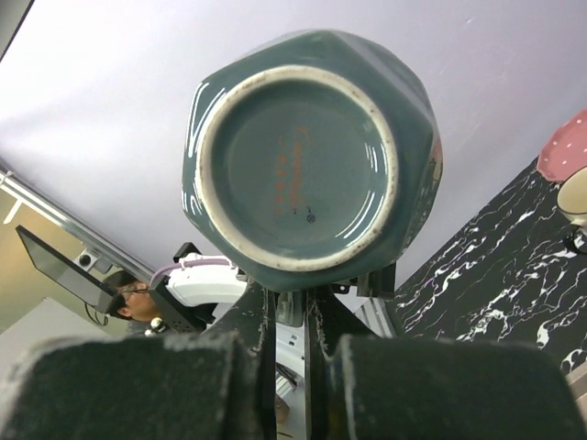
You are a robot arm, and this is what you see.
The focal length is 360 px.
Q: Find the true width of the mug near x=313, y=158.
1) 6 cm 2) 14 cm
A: 1
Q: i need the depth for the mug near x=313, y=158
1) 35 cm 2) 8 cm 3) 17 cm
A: 2
